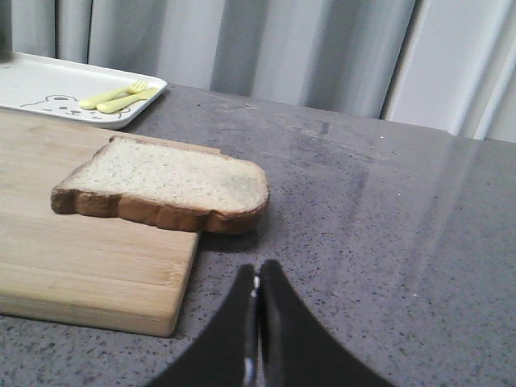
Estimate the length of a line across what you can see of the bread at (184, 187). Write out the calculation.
True size: about 13.7 cm
Edge pixels: (73, 172), (268, 200)
Size in pixels = sqrt((268 - 73)^2 + (200 - 172)^2) = 197 px
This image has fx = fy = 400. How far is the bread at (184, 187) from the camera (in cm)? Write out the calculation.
Depth = focal length * true size / size in pixels = 400 * 13.7 / 197 = 27.8 cm
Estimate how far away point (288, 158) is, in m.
0.48
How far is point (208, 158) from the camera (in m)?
0.34
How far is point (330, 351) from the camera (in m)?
0.07
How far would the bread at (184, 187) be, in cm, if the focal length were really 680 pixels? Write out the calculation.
Depth = focal length * true size / size in pixels = 680 * 13.7 / 197 = 47.3 cm
